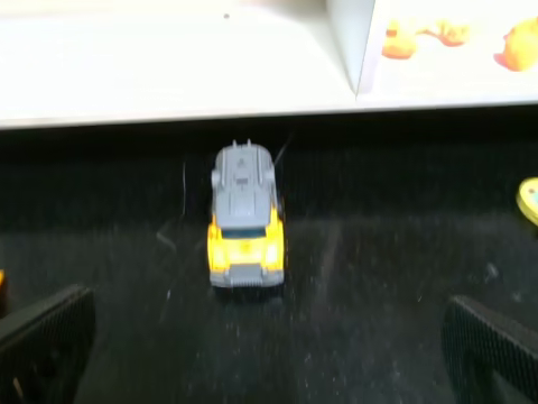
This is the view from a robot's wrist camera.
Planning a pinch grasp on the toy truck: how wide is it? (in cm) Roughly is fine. 5
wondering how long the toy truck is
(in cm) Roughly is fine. 11
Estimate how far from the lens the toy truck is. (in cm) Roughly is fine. 26
